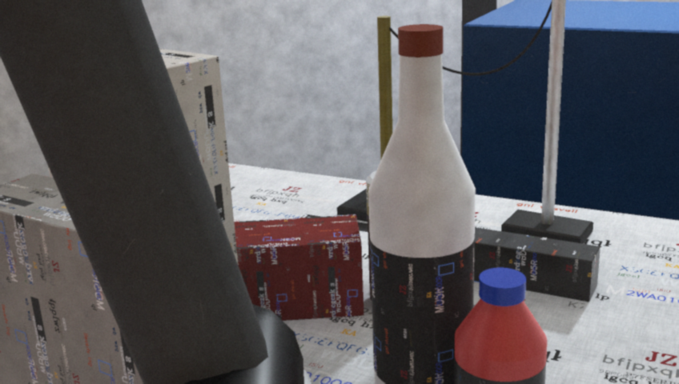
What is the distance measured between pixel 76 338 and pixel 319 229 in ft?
1.02

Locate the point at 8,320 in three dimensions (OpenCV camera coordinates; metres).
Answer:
(-0.232, 0.090, 0.565)

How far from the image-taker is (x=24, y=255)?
528 mm

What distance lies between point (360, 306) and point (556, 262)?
0.20 meters

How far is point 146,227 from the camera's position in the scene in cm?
32.2

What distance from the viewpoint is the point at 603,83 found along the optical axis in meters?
1.77

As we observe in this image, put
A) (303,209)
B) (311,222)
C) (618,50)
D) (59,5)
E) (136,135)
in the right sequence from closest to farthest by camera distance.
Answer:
(59,5)
(136,135)
(311,222)
(303,209)
(618,50)

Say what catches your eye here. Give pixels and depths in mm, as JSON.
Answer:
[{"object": "bottle", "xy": [500, 335], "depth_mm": 518}, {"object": "box", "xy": [303, 266], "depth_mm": 762}]

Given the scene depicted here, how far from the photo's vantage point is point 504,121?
190.5cm

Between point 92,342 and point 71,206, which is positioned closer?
point 71,206

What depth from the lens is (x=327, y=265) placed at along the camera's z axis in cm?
76.4

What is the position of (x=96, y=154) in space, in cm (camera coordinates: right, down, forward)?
(-9.4, -1.4, 31.0)

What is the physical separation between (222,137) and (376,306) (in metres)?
0.20

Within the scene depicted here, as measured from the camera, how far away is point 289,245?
2.482ft

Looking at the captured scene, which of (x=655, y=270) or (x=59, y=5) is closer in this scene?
(x=59, y=5)

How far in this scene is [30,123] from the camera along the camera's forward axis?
322 mm

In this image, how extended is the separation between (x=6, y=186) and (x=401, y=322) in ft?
0.98

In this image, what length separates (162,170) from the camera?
0.32 meters
